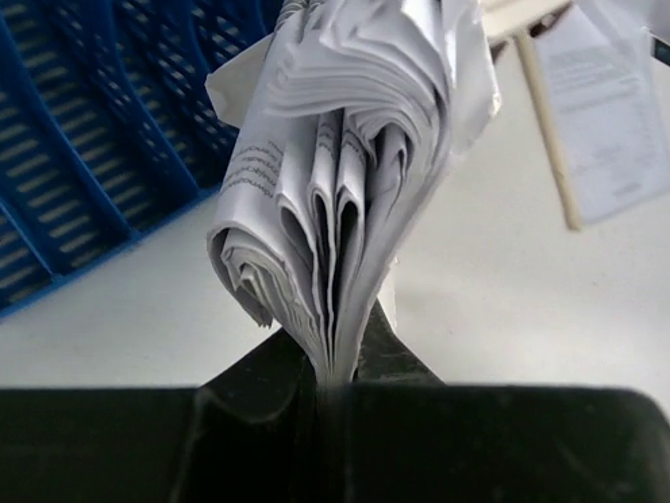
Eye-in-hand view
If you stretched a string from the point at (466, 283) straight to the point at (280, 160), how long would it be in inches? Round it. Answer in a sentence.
The point at (466, 283) and the point at (280, 160) sit about 21 inches from each other.
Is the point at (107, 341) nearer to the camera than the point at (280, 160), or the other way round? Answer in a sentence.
In the comparison between the point at (280, 160) and the point at (107, 341), the closer to the camera is the point at (280, 160).
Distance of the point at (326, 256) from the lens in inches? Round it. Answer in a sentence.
The photo places the point at (326, 256) at a depth of 4 inches.
